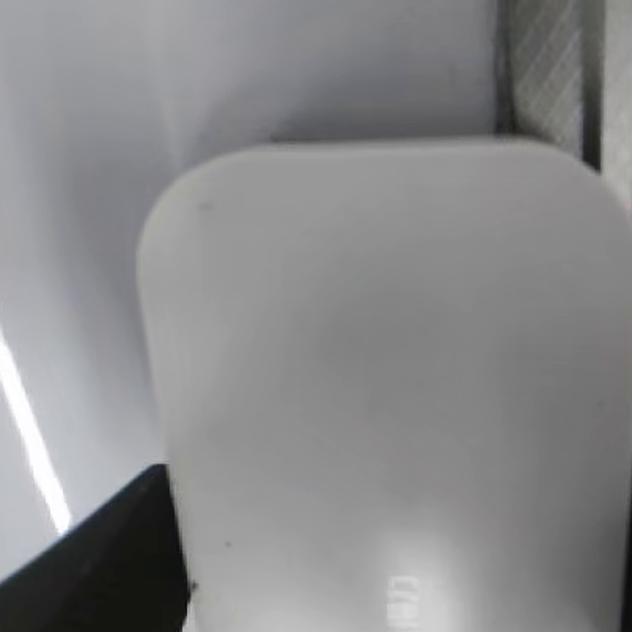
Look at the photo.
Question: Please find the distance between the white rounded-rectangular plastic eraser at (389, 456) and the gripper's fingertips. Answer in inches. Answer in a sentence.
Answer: From the fingertips, the distance to the white rounded-rectangular plastic eraser at (389, 456) comes to 0.9 inches.

